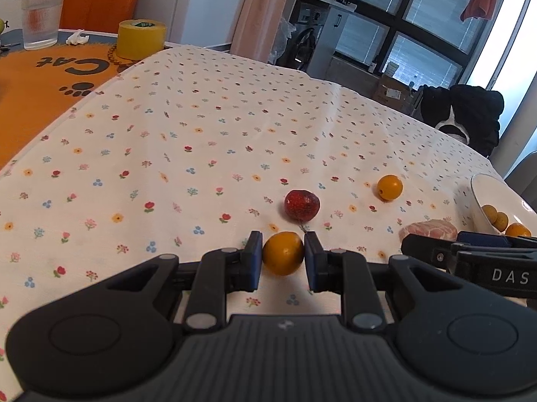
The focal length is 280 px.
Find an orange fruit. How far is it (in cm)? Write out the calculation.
Location: (284, 249)
Edges: (283, 231), (283, 275)
Apparent size = 275 - 231 = 44 px
Actual size: about 2.2 cm
Depth = focal length * actual size / apparent size = 280 * 2.2 / 44 = 14.0 cm
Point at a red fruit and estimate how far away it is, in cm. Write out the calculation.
Location: (301, 204)
Edges: (284, 205), (320, 205)
Apparent size = 320 - 284 = 36 px
Actual size: about 2.5 cm
Depth = focal length * actual size / apparent size = 280 * 2.5 / 36 = 19.4 cm
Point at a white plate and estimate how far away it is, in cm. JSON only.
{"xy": [491, 190], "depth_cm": 32.5}
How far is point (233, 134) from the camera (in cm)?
26.9
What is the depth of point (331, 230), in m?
0.211
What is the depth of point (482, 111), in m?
1.038
